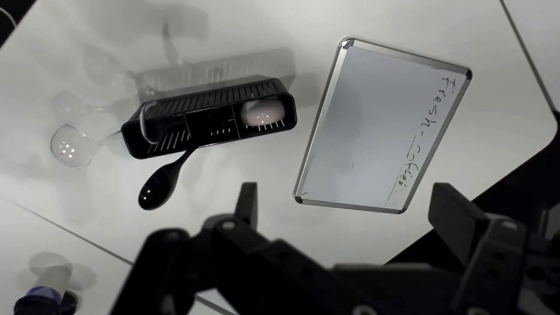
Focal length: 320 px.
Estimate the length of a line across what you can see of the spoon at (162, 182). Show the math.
Real size: about 11.2 cm
Edge pixels: (143, 208), (188, 149)
Size in the image = sqrt((188 - 143)^2 + (208 - 149)^2) = 74 px
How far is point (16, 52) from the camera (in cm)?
50.7
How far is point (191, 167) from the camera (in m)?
0.651
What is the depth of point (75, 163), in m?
0.427
